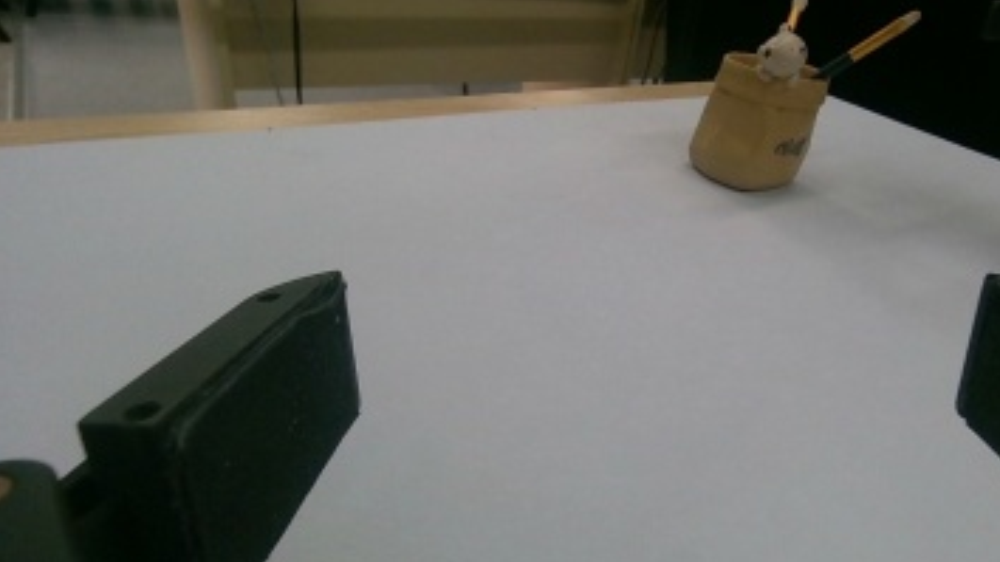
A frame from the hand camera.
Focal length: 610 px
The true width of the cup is 7.3 cm.
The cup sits 40.0 cm from the camera.
